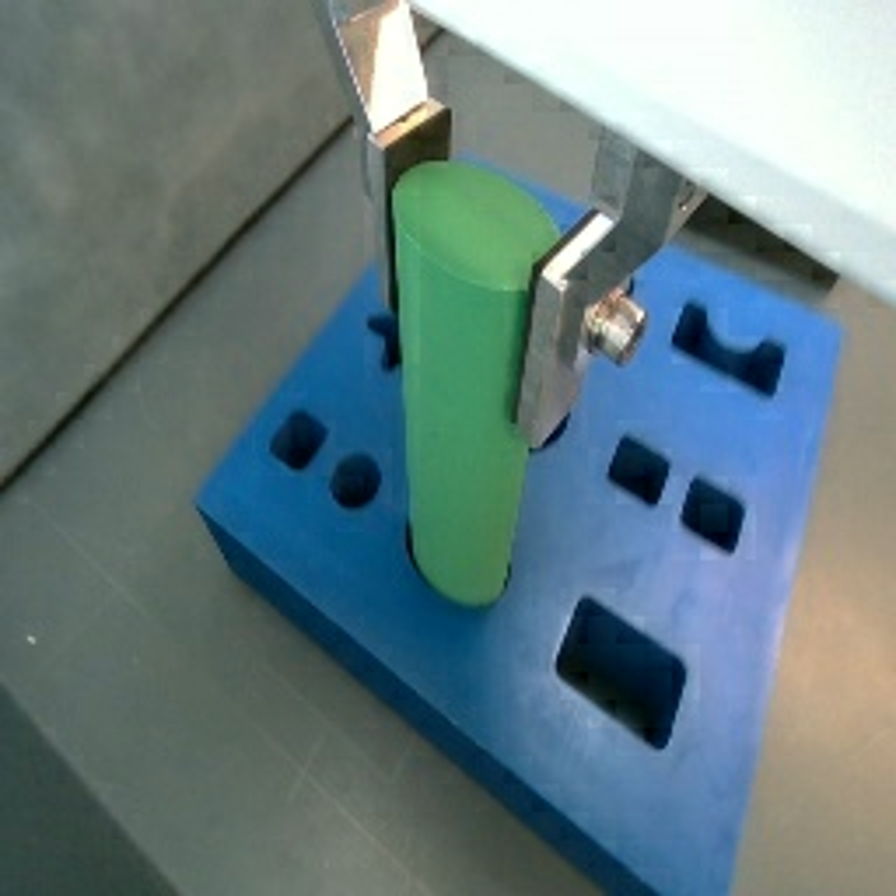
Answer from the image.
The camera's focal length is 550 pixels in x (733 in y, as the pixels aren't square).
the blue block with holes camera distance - 24.3 cm.
